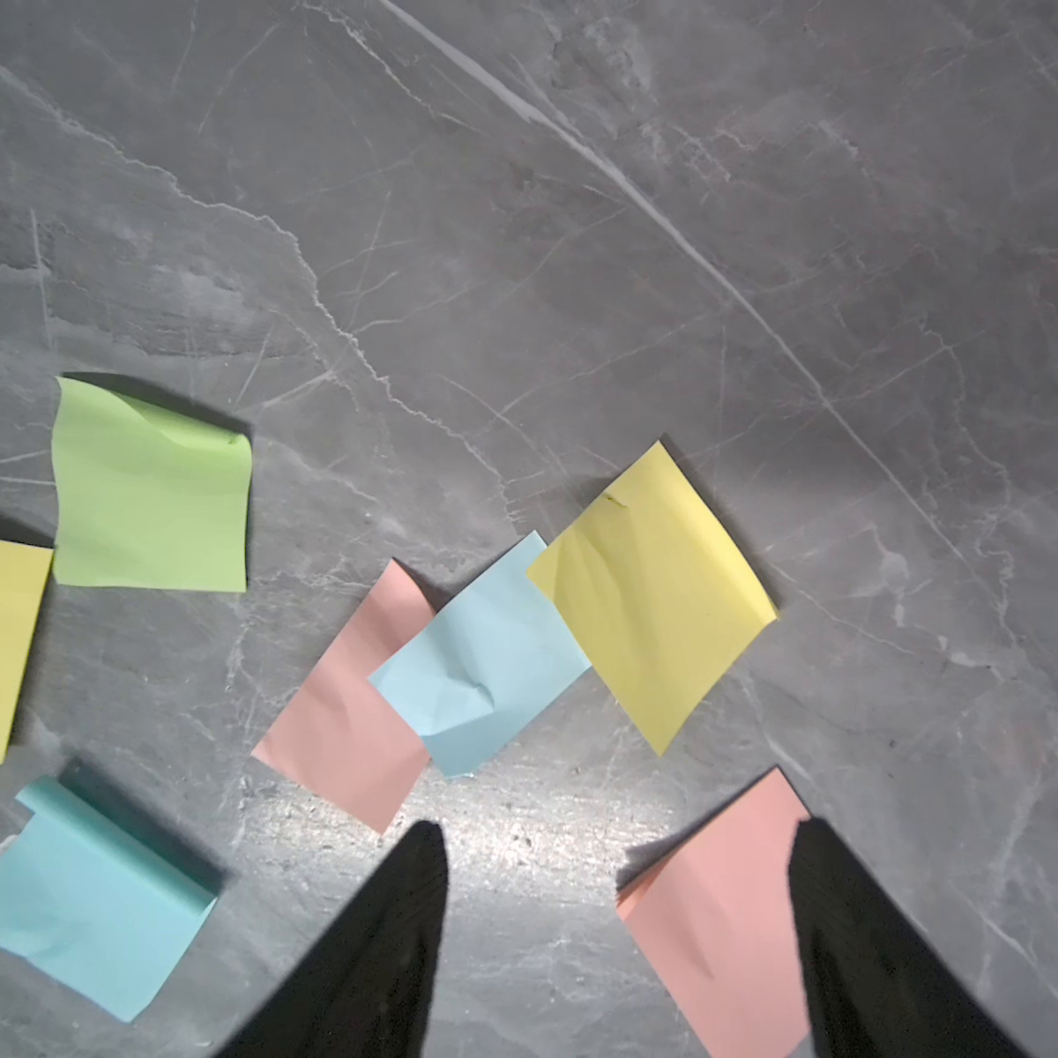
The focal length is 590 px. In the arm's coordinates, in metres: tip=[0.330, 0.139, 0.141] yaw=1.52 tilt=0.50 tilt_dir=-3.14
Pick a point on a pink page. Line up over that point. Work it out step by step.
Pink page: at (338, 740)
Spot straight below the gripper: (615, 686)
Offset right in the image ≈ -0.097 m
Offset up in the image ≈ -0.019 m
Image right, in the arm's axes = (cos(yaw), sin(yaw)) = (cos(1.52), sin(1.52)) = (0.051, 0.999)
Image up, in the arm's axes = (-sin(yaw), cos(yaw)) = (-0.999, 0.051)
Move = offset right * image right + offset up * image up = -0.097 * (0.051, 0.999) + (-0.019) * (-0.999, 0.051) = (0.014, -0.098) m
Goal = tip + move = (0.330, 0.139) + (0.014, -0.098) = (0.344, 0.041) m
Distance to move = sqrt(0.014^2 + (-0.098)^2) = 0.099 m
Lined up before the move (within 0.02 m)? 0.099 >= 0.02, so no
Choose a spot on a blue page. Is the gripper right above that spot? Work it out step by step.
Blue page: at (496, 659)
Spot straight below the gripper: (615, 686)
Offset right in the image ≈ -0.044 m
Offset up in the image ≈ 0.006 m
Image right, in the arm's axes = (cos(yaw), sin(yaw)) = (cos(1.52), sin(1.52)) = (0.051, 0.999)
Image up, in the arm's axes = (-sin(yaw), cos(yaw)) = (-0.999, 0.051)
Move = offset right * image right + offset up * image up = -0.044 * (0.051, 0.999) + 0.006 * (-0.999, 0.051) = (-0.008, -0.044) m
Goal = tip + move = (0.330, 0.139) + (-0.008, -0.044) = (0.322, 0.095) m
Distance to move = sqrt((-0.008)^2 + (-0.044)^2) = 0.045 m
Lined up (within 0.02 m)? 0.045 >= 0.02, so no
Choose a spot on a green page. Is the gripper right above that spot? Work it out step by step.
Green page: at (149, 472)
Spot straight below the gripper: (615, 686)
Offset right in the image ≈ -0.180 m
Offset up in the image ≈ 0.071 m
Image right, in the arm's axes = (cos(yaw), sin(yaw)) = (cos(1.52), sin(1.52)) = (0.051, 0.999)
Image up, in the arm's axes = (-sin(yaw), cos(yaw)) = (-0.999, 0.051)
Move = offset right * image right + offset up * image up = -0.180 * (0.051, 0.999) + 0.071 * (-0.999, 0.051) = (-0.080, -0.176) m
Goal = tip + move = (0.330, 0.139) + (-0.080, -0.176) = (0.250, -0.037) m
Distance to move = sqrt((-0.080)^2 + (-0.176)^2) = 0.193 m
Lined up (within 0.02 m)? 0.193 >= 0.02, so no
